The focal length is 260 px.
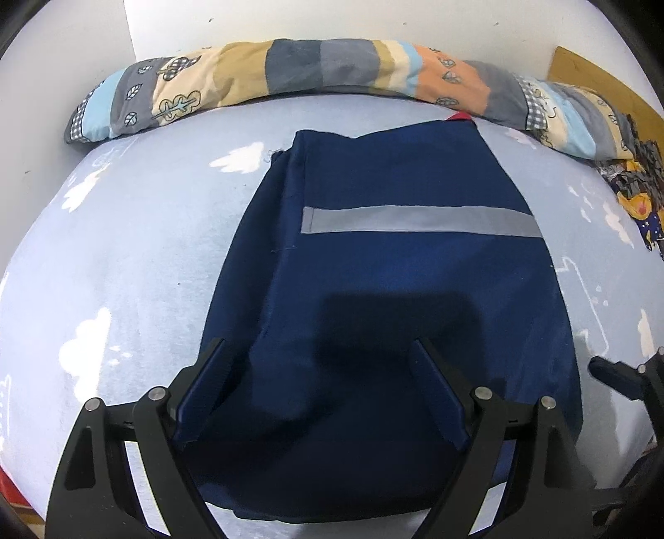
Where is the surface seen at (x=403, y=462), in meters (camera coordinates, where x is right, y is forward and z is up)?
(0.040, 0.091, -0.091)

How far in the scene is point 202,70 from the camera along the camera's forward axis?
1.195 feet

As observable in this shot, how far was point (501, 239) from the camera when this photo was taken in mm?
145

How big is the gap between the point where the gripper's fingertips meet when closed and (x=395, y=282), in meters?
0.051

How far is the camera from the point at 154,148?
0.357 meters

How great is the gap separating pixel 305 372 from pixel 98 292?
227mm

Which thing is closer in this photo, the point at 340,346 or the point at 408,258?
the point at 340,346

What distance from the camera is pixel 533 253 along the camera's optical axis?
136 mm

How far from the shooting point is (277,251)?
148mm

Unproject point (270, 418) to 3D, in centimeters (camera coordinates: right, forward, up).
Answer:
(-2.2, 10.0, -6.7)

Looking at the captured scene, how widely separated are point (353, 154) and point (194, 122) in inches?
15.92

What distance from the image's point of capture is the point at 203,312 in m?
0.172

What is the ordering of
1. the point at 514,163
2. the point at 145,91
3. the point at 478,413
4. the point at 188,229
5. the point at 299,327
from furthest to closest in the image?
1. the point at 145,91
2. the point at 514,163
3. the point at 188,229
4. the point at 299,327
5. the point at 478,413

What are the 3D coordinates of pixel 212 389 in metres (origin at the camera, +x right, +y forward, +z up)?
(-0.041, 0.085, -0.046)

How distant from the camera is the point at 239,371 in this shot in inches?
4.37

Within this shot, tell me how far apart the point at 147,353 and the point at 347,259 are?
160 millimetres

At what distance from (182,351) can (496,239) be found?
23.3cm

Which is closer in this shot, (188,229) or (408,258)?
(408,258)

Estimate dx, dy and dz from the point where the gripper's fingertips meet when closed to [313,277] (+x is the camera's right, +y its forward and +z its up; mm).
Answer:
(-2, 7, 31)

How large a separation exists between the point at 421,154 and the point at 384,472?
9.20 inches

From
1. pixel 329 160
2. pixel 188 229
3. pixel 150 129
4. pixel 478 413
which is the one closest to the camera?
pixel 478 413

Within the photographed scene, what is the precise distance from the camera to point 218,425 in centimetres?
9.7

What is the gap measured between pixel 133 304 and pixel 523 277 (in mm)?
301

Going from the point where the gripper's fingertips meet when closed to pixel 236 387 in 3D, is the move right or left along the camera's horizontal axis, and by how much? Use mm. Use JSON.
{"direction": "left", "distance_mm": 38}

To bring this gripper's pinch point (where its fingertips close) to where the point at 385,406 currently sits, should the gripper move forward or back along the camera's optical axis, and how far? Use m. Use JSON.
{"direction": "back", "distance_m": 0.025}

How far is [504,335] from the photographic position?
0.389 ft

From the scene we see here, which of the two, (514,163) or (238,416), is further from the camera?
(514,163)
